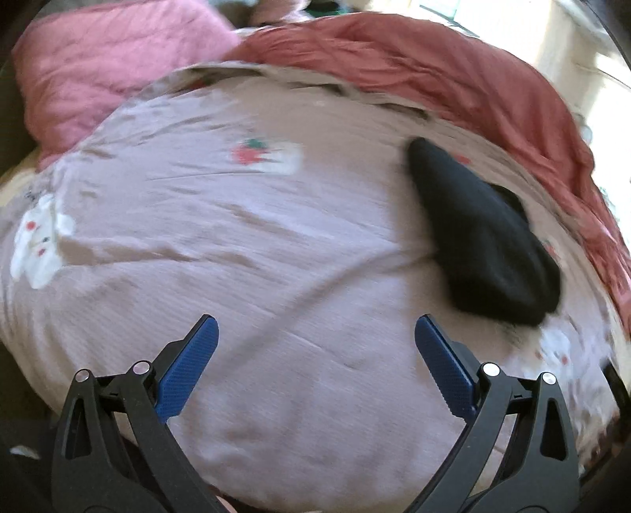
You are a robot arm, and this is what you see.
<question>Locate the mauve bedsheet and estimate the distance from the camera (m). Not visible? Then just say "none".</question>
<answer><276, 237>, 0.193 metres</answer>
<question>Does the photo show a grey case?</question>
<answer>No</answer>
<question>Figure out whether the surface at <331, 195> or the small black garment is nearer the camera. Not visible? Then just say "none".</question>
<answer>The small black garment</answer>
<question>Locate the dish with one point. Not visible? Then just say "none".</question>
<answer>none</answer>
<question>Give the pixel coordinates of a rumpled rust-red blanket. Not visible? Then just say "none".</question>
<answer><453, 78></answer>
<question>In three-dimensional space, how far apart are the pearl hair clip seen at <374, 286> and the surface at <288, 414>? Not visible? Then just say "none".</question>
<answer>none</answer>
